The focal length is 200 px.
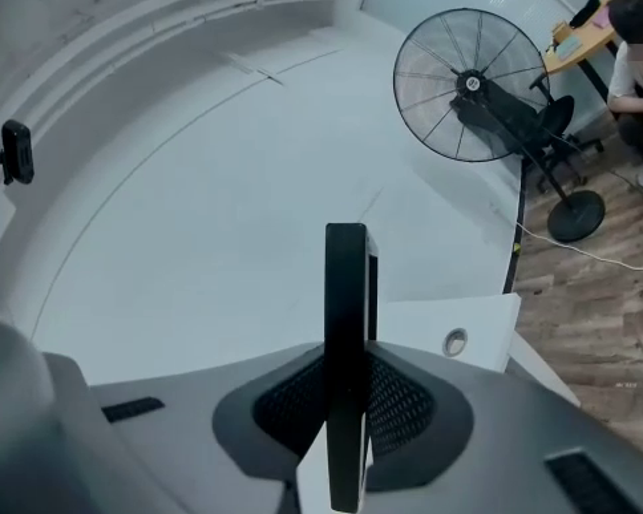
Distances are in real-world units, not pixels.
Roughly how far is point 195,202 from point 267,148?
0.45 m

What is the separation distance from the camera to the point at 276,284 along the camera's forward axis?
823mm

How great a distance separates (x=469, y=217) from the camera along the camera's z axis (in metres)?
1.06

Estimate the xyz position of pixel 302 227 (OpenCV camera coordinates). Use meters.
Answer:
(-0.087, -0.130, 0.892)

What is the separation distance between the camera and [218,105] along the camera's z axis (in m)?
0.99

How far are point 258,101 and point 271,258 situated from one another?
99.0 cm

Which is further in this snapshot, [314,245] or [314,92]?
[314,92]

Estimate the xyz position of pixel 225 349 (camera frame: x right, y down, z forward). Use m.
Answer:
(-0.384, 0.365, 0.735)

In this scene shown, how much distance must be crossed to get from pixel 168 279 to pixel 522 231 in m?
2.25

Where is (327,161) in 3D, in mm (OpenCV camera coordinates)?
(23, -502, 992)

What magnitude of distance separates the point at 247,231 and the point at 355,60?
177.7 cm

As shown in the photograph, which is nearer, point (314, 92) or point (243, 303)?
point (243, 303)

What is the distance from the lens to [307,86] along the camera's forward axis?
1122mm

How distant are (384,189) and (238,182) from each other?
0.74 metres

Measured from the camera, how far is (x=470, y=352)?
317 mm

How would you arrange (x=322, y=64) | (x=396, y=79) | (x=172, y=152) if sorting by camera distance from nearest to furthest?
(x=396, y=79) < (x=172, y=152) < (x=322, y=64)

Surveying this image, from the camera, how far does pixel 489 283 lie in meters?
0.97

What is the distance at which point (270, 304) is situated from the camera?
80.1 cm

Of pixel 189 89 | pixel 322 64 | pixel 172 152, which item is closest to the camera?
pixel 172 152

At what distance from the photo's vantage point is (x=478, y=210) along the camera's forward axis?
3.564 ft

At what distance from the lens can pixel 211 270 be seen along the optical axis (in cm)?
79.7

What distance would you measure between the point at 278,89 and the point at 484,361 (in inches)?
64.53
